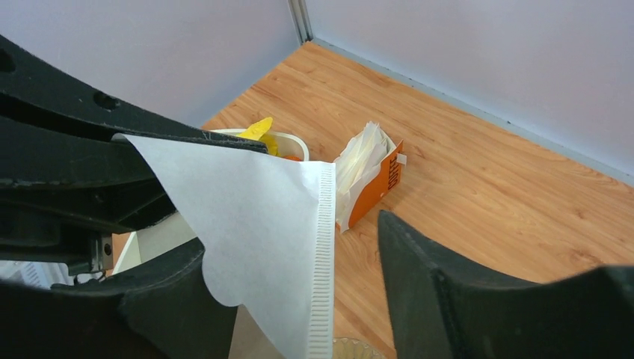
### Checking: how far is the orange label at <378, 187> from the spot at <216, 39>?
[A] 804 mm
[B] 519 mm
[B] 519 mm

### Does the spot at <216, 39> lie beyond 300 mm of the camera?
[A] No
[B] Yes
[B] Yes

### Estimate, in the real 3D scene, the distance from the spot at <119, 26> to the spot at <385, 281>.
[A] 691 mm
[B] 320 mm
[A] 691 mm

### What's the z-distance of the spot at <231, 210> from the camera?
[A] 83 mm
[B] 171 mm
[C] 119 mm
[C] 119 mm

